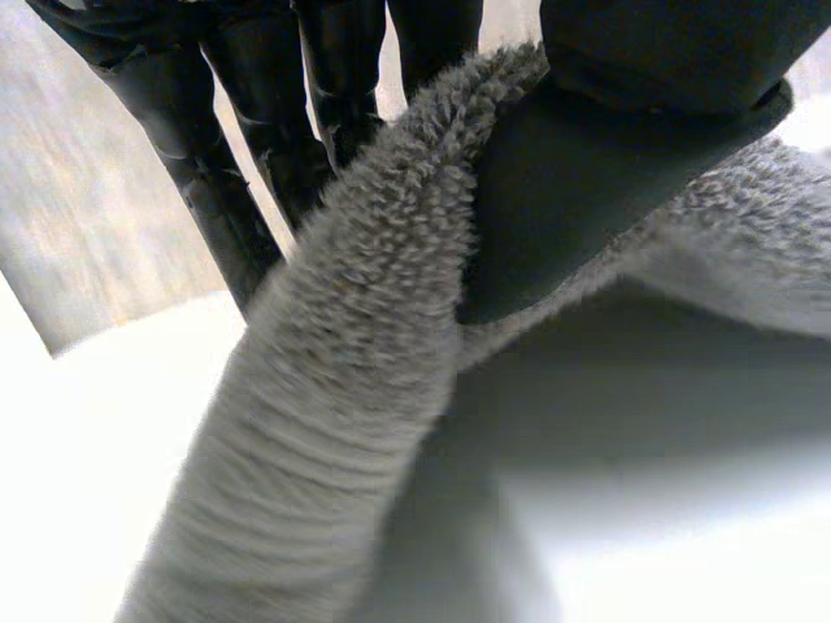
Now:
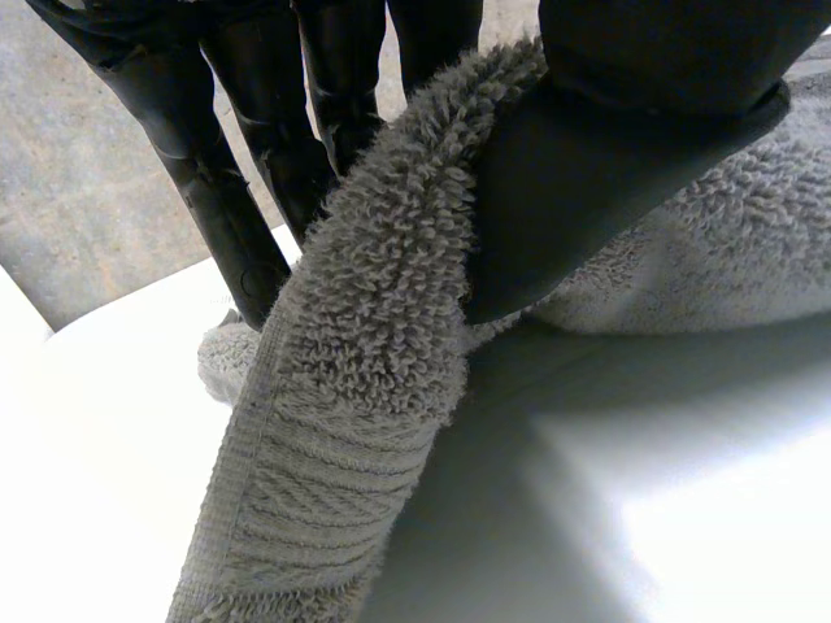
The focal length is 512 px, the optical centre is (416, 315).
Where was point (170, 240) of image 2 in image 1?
[183, 269]
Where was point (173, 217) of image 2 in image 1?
[188, 248]
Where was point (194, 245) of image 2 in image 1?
[206, 278]
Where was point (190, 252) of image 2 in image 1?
[202, 283]
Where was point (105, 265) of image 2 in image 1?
[113, 289]
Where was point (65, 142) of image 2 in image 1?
[90, 163]
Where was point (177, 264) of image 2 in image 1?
[188, 293]
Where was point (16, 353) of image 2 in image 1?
[8, 375]
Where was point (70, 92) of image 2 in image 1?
[102, 116]
